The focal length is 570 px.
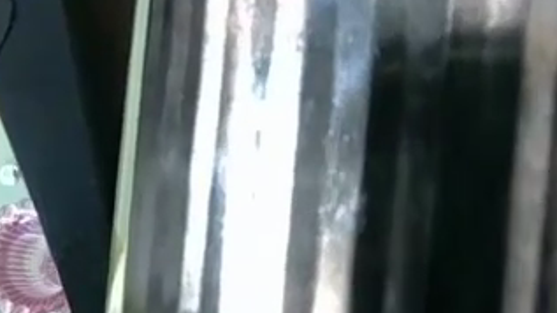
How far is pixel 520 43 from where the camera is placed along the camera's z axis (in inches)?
2.03

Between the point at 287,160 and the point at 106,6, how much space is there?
35 millimetres

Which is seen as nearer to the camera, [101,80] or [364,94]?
[364,94]

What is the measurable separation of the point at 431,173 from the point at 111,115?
43 millimetres

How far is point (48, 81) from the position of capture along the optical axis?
2.99 inches

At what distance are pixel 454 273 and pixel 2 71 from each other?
0.062 meters

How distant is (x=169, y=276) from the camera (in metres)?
0.061

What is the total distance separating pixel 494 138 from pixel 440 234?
10 mm

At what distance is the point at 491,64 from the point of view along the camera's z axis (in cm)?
5.2

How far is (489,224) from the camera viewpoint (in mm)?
51

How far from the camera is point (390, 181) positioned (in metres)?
0.053

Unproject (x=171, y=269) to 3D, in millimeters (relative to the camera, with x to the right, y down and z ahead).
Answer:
(-11, 12, 61)

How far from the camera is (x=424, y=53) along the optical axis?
5.3 cm

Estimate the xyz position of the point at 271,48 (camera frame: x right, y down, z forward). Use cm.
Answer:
(0.0, -1.0, 5.8)

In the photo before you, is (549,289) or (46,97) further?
(46,97)

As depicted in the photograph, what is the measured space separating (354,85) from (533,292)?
2.6 cm

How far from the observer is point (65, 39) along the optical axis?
0.074 m

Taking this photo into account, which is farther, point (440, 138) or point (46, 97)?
point (46, 97)

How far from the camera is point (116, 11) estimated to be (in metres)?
0.077

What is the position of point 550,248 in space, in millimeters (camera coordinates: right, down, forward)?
(26, 9, 51)
